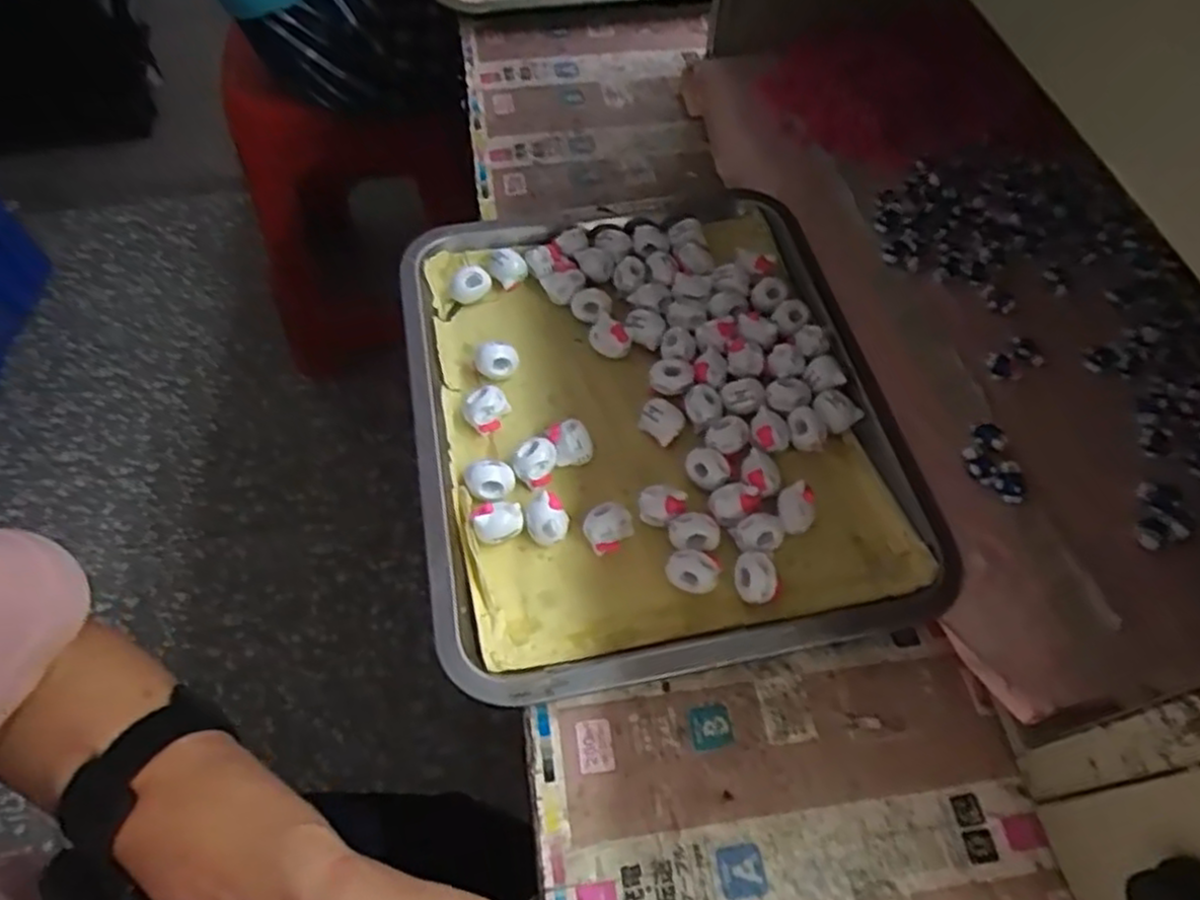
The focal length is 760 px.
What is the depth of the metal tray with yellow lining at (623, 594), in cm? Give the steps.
Endpoints: (433, 644), (954, 540)
True size ≈ 30.6 cm
Size in pixels = √((954 − 433)² + (644 − 540)²) = 531 px
Depth = focal length × true size ÷ size in pixels = 760 × 30.6 ÷ 531 = 43.8 cm
